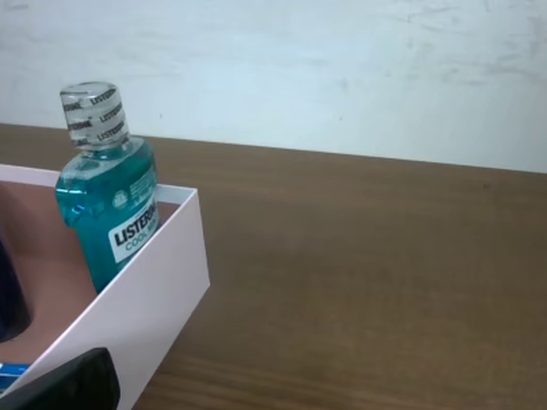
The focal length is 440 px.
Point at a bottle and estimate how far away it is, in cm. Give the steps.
Location: (107, 180)
Endpoints: (55, 189), (155, 183)
Size in pixels = sqrt((155 - 55)**2 + (189 - 183)**2) = 100 px
Actual size ~ 5.9 cm
Distance = focal length * actual size / size in pixels = 440 * 5.9 / 100 = 26.0 cm
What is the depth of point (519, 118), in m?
0.569
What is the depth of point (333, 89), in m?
0.586
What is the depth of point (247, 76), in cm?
59.4
